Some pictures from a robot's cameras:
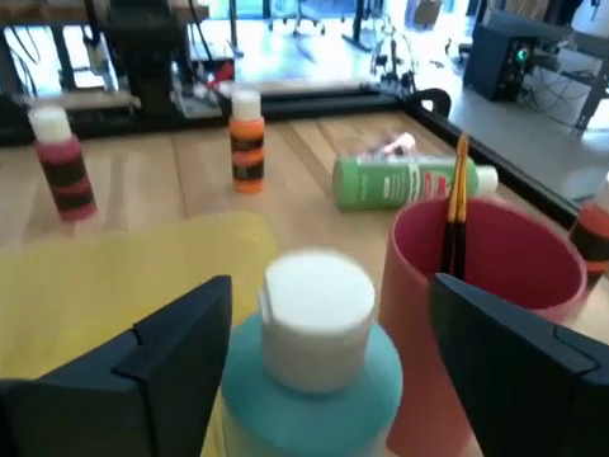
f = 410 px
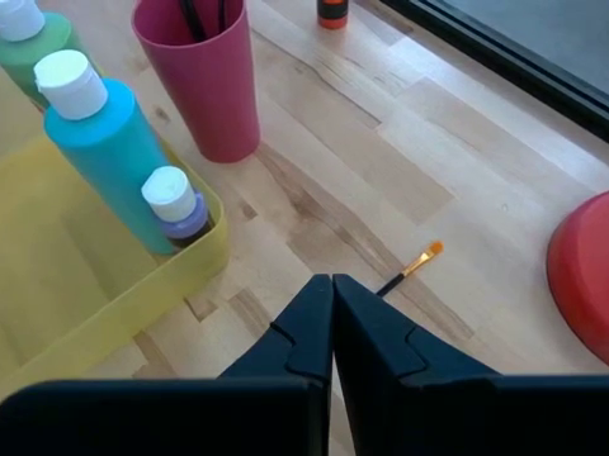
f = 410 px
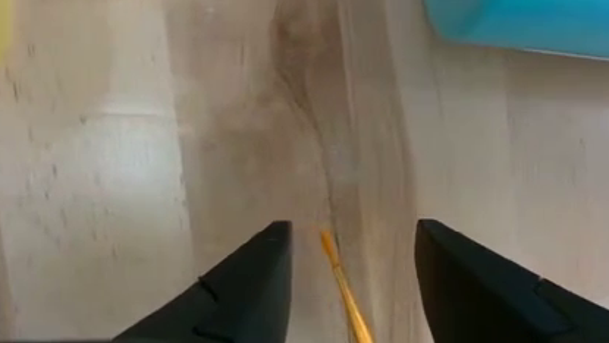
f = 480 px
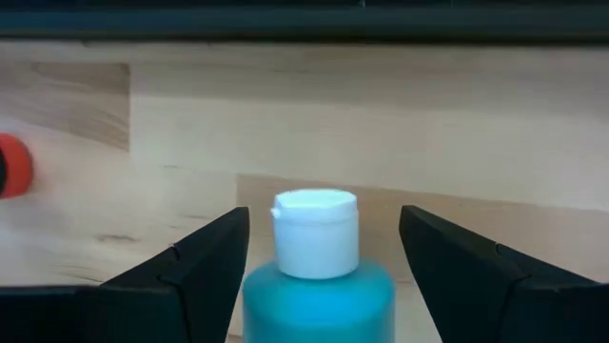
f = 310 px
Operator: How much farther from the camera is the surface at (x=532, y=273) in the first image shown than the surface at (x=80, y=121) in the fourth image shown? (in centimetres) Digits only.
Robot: 3.9
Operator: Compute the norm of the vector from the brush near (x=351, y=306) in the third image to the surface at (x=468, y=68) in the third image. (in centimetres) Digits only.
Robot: 7.1
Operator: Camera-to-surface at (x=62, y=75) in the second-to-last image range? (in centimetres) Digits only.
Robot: 11.6
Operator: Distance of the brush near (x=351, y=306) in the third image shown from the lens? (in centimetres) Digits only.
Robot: 12.5
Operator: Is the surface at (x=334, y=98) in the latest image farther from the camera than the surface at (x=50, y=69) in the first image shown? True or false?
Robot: False
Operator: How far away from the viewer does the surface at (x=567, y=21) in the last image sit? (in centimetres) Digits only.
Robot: 8.7
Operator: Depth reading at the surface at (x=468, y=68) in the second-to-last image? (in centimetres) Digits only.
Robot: 12.8
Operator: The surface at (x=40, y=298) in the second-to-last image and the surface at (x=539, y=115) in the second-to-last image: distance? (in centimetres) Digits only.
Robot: 13.7
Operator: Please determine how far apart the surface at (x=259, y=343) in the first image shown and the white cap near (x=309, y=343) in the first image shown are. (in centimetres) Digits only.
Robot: 2.5
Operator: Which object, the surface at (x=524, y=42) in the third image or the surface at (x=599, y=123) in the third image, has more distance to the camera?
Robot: surface at (x=599, y=123) in the third image
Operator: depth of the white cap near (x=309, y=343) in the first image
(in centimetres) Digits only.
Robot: 8.6
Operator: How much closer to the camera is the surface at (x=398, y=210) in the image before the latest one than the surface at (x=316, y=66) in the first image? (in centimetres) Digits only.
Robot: 341.2
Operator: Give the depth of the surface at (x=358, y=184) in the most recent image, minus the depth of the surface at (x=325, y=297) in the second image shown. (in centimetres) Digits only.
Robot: 2.9
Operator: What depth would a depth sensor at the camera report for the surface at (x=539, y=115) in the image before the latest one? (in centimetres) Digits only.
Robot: 13.0
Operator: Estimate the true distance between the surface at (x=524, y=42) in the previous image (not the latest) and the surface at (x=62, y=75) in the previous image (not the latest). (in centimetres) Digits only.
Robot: 10.8
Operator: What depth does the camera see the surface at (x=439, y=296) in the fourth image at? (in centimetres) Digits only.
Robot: 8.5
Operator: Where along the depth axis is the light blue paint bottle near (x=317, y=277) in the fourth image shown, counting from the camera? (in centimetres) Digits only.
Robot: 9.4
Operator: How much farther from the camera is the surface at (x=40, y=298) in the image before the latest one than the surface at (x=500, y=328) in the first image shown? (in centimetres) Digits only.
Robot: 3.8
